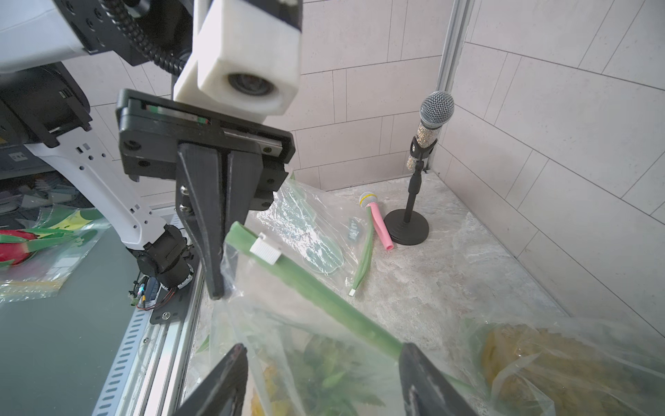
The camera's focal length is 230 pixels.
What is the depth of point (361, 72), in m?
0.64
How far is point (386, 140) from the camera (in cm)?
77.7
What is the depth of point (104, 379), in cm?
43.0
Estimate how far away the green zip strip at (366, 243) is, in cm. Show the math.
True size ≈ 17.6 cm
Edges: (359, 284), (372, 216)
Size in the image = √((372 - 359)² + (284 - 216)²) = 69 px
Distance from the camera = focal length × true size / size in the image = 230 × 17.6 / 69 = 58.7 cm
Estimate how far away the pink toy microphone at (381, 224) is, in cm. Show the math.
True size ≈ 15.8 cm
Edges: (363, 193), (393, 244)
Size in the image = √((393 - 363)² + (244 - 193)²) = 59 px
Distance from the camera = focal length × true size / size in the image = 230 × 15.8 / 59 = 61.6 cm
